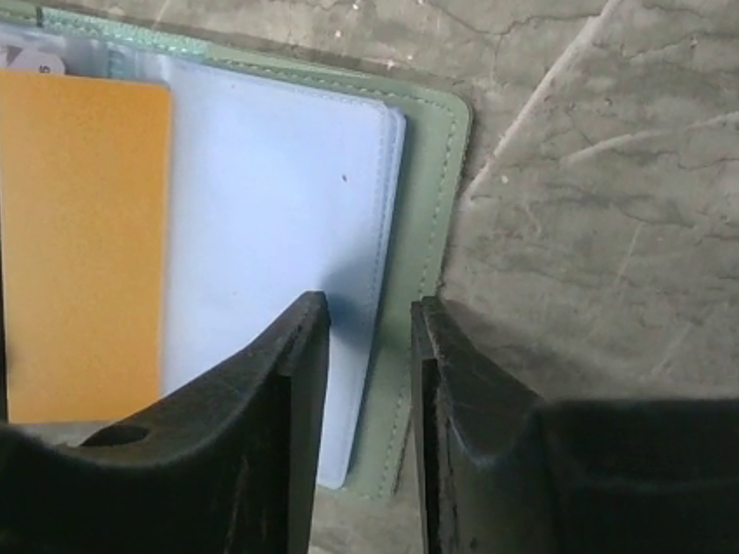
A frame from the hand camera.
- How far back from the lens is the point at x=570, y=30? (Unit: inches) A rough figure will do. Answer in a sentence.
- The distance between the lens and the point at x=570, y=30 is 5 inches.
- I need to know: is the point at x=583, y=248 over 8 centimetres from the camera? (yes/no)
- Yes.
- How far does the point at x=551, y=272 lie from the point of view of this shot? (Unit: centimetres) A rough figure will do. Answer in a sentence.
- From where the picture was taken, the point at x=551, y=272 is about 14 centimetres away.
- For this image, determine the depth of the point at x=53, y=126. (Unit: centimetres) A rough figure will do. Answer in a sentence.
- The depth of the point at x=53, y=126 is 15 centimetres.
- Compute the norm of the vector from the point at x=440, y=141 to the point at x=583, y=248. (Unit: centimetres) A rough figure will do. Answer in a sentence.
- From the point at x=440, y=141 to the point at x=583, y=248 it is 4 centimetres.
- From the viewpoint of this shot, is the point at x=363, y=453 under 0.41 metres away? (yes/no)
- Yes.
